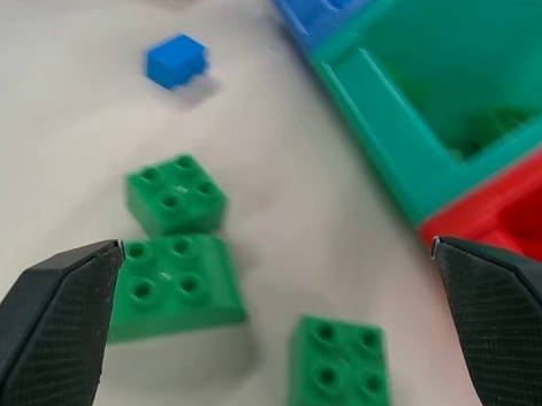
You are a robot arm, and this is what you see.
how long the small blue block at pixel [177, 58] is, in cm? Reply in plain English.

The physical length of the small blue block at pixel [177, 58] comes to roughly 3.8 centimeters.

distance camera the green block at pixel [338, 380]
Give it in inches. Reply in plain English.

The green block at pixel [338, 380] appears at a camera distance of 6.2 inches.

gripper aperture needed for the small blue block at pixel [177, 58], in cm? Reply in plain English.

The true width of the small blue block at pixel [177, 58] is 2.6 centimeters.

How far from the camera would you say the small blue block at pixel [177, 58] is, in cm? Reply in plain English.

The small blue block at pixel [177, 58] sits 25.9 centimeters from the camera.

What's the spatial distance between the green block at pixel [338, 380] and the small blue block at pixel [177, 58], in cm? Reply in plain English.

The straight-line distance between the green block at pixel [338, 380] and the small blue block at pixel [177, 58] is 19.6 centimeters.

